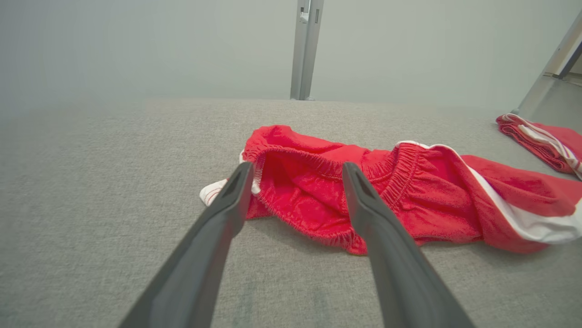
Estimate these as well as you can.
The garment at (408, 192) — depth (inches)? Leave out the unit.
8
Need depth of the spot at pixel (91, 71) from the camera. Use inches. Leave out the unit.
24
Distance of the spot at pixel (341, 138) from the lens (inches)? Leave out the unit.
12
